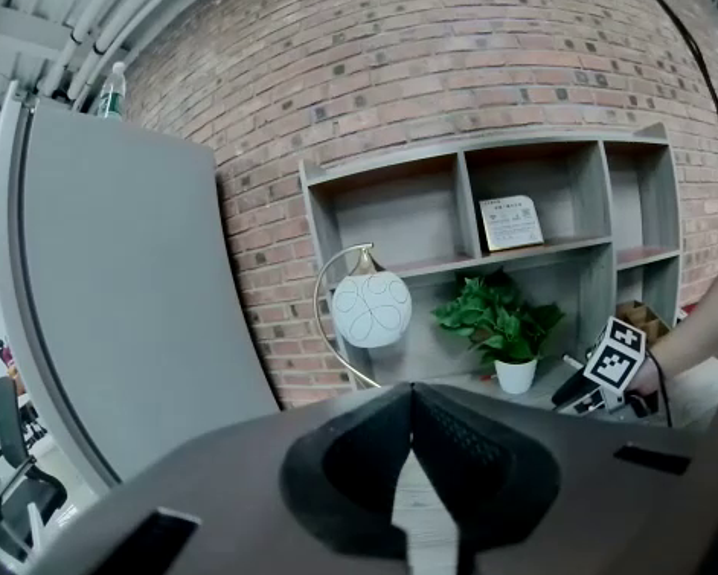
<question>Is the spot at pixel (211,141) further away from the camera than the spot at pixel (380,334)? Return JSON.</question>
<answer>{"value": true}</answer>
<question>Work out how far the spot at pixel (573,232) is from the camera's viewpoint. Report lengths in cm. Return JSON.</question>
<answer>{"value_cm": 41}</answer>
<question>Give me the range from the camera to the spot at pixel (535,270). Report lengths in cm. Return JSON.</question>
<answer>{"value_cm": 47}</answer>
